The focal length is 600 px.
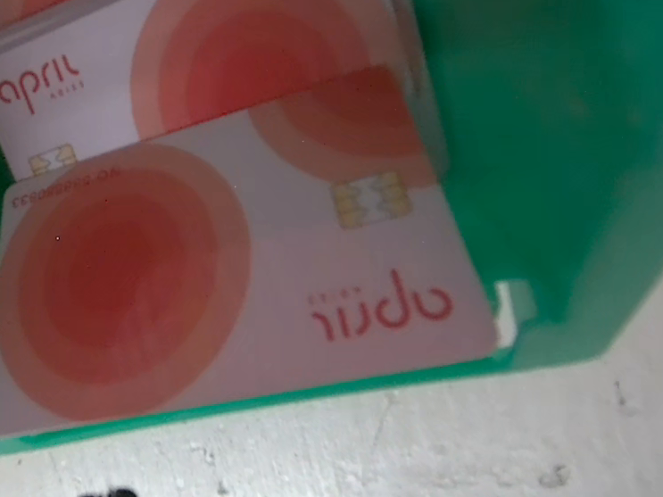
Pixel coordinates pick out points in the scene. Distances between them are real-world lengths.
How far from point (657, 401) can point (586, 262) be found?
3.33 inches

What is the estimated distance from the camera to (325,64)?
0.119 meters

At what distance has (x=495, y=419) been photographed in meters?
0.159

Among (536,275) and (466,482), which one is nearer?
(536,275)

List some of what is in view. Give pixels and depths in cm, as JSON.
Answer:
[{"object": "green bin", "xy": [582, 113], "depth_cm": 7.4}]

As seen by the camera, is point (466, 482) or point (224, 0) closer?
point (224, 0)

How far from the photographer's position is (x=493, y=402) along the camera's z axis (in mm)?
158

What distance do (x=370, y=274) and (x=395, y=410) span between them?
0.066m

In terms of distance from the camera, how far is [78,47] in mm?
112

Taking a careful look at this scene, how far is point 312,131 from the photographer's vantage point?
113mm

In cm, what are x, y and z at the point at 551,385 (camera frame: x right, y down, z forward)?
(4.2, 2.6, 15.7)

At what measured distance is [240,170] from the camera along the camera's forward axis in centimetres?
11.2

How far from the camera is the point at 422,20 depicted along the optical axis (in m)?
0.118

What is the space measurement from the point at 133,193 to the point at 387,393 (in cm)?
7.7

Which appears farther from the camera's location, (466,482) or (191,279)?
(466,482)

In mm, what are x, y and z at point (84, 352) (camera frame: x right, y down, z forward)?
(-43, 18, 102)

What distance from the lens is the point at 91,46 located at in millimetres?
112

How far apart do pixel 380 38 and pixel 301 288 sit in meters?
0.048
